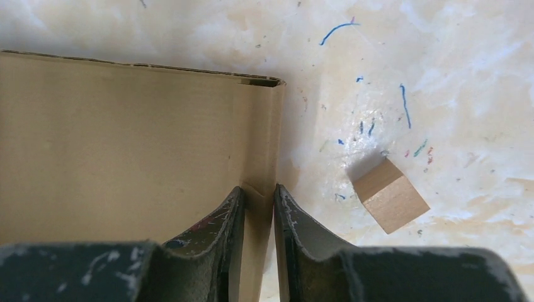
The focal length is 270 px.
1. For the block at <393, 202> to come late in a sideways sweep across the picture, which side should the sweep start on, right or left?
A) right
B) left
B
2. If the thin cardboard at <134, 139> swapped spots with whatever lies at the centre of the frame, would the centre item head left or right?
A) left
B) right
A
3. Does the right side of the frame lie nearer to the block at <393, 202> than the left side does?
A) yes
B) no
A
